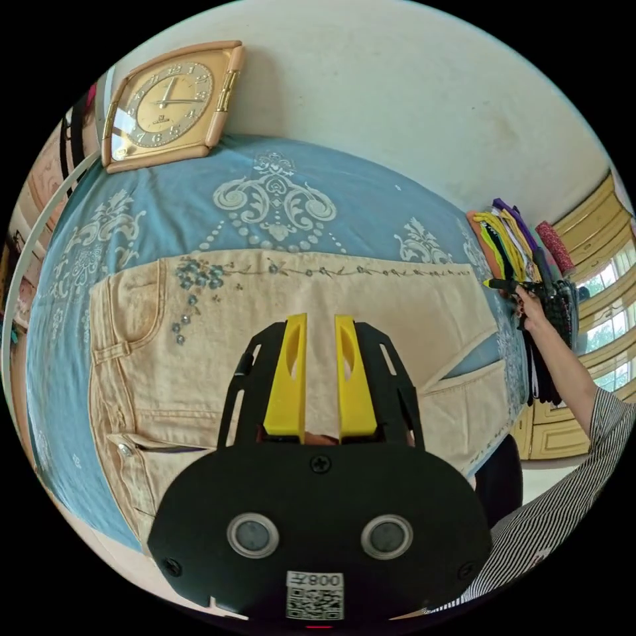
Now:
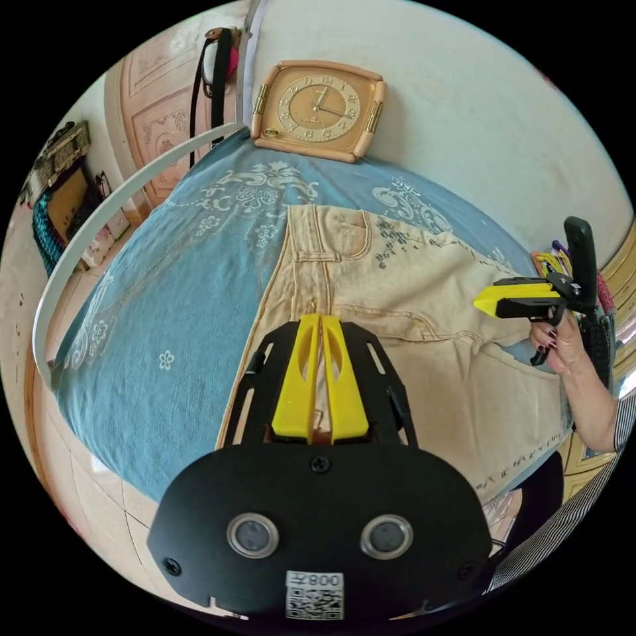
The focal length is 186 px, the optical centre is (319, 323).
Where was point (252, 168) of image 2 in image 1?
[93, 214]
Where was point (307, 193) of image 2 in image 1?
[129, 236]
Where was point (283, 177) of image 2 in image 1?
[114, 219]
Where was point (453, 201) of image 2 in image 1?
[352, 168]
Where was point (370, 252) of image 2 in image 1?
[162, 325]
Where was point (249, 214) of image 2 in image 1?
[78, 297]
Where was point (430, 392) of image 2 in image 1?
hidden
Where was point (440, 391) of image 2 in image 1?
hidden
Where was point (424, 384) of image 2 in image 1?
hidden
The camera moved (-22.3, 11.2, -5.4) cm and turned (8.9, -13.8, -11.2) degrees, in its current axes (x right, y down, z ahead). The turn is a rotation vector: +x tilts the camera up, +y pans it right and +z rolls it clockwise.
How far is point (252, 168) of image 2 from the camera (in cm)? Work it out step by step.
Match in image 1: (93, 214)
Lens distortion: too large to triangulate
Depth by eye ≈ 37.5 cm
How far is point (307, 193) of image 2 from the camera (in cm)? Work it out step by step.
Match in image 1: (129, 236)
Lens distortion: too large to triangulate
Depth by eye ≈ 35.2 cm
